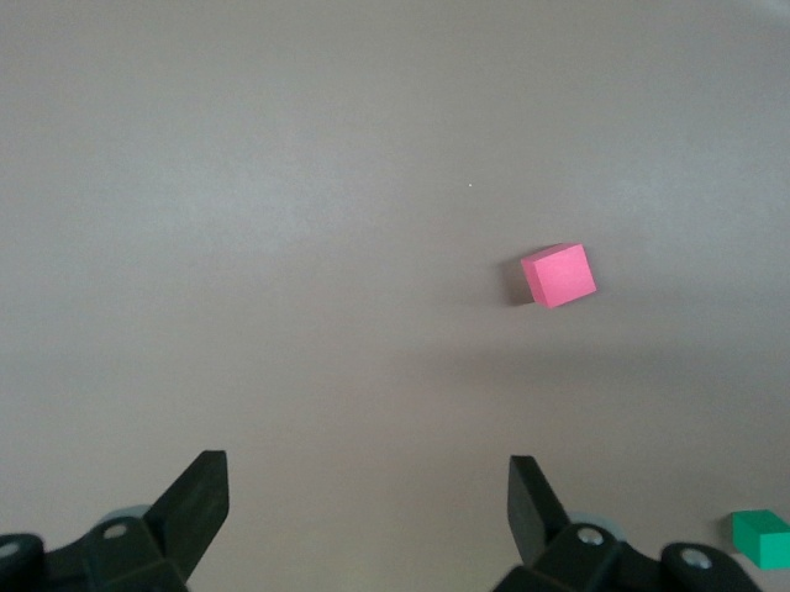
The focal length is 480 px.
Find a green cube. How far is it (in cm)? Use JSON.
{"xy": [760, 533], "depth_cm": 60.9}
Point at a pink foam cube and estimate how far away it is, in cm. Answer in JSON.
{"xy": [558, 271], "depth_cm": 55.6}
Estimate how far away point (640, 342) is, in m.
0.627
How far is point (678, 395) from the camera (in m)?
0.635
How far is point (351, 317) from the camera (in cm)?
62.6
